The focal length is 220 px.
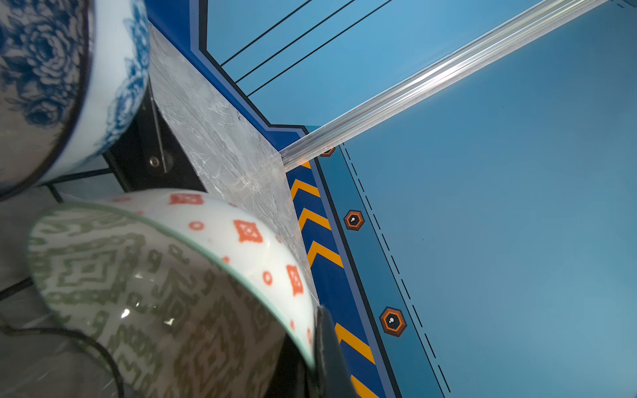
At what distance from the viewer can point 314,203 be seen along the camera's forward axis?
55.7cm

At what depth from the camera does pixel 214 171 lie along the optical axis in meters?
0.27

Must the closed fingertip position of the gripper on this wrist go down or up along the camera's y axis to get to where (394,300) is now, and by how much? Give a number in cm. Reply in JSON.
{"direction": "down", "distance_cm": 14.4}

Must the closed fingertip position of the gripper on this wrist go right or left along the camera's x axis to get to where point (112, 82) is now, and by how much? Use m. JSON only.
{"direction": "left", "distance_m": 0.061}

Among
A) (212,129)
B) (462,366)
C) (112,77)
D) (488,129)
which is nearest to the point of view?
(112,77)

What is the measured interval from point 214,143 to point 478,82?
567mm

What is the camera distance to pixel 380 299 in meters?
0.44

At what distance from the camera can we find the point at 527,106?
448 millimetres

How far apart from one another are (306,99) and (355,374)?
52.3cm

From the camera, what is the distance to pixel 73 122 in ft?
0.22

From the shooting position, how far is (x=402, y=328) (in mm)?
409

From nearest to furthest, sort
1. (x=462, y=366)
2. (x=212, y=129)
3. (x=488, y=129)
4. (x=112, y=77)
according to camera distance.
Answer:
(x=112, y=77)
(x=212, y=129)
(x=462, y=366)
(x=488, y=129)

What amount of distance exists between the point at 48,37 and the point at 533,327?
22.04 inches

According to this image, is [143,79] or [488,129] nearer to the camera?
[143,79]

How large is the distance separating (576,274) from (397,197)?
28.5 centimetres

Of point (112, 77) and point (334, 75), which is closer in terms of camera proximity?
point (112, 77)

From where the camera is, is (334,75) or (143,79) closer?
(143,79)

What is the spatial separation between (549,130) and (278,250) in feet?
1.93

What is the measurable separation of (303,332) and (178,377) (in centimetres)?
9.9

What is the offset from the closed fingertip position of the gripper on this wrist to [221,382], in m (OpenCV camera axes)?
(-0.046, 0.043, 0.022)

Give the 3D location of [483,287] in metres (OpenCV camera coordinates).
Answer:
(0.298, 0.154, 0.386)

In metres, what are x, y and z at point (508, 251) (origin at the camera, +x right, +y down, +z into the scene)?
(0.344, 0.095, 0.388)

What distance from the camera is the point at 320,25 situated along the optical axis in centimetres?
37.6

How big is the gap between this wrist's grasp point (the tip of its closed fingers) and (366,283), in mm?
399

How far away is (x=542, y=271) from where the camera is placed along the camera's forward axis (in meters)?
0.36

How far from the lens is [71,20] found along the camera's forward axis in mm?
60

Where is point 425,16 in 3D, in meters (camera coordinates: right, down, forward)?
(0.214, -0.307, 0.415)
